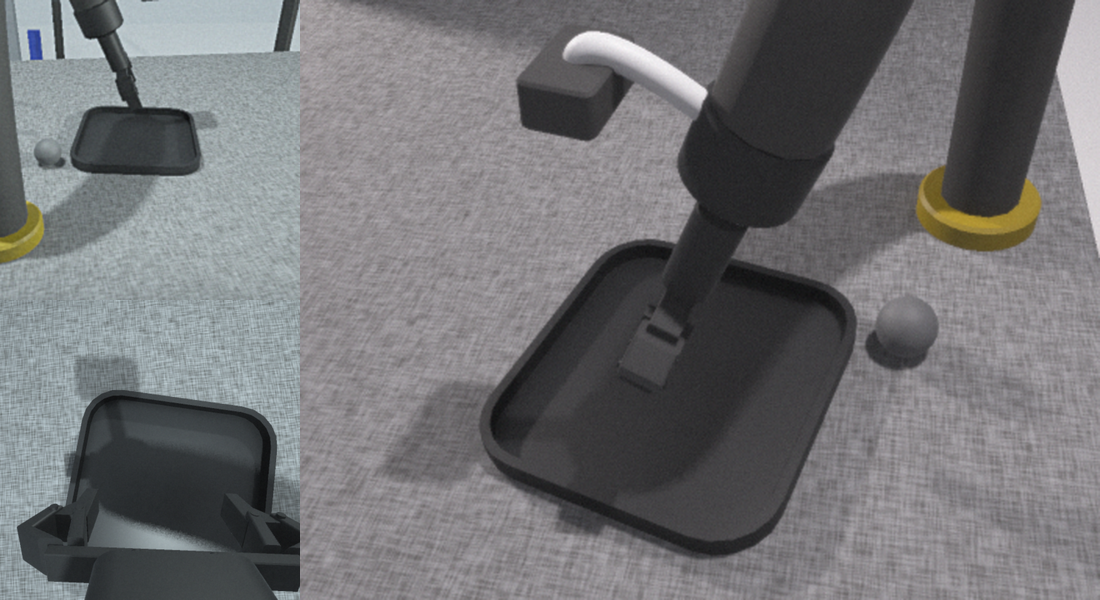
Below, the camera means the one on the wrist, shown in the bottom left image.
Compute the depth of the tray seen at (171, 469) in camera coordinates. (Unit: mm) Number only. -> 216
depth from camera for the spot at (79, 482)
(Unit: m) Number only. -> 0.211
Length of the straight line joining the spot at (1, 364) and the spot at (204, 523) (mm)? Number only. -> 312
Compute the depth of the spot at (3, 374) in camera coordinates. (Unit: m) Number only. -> 0.225
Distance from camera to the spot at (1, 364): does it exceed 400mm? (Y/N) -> N.
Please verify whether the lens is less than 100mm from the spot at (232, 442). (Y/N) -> N.
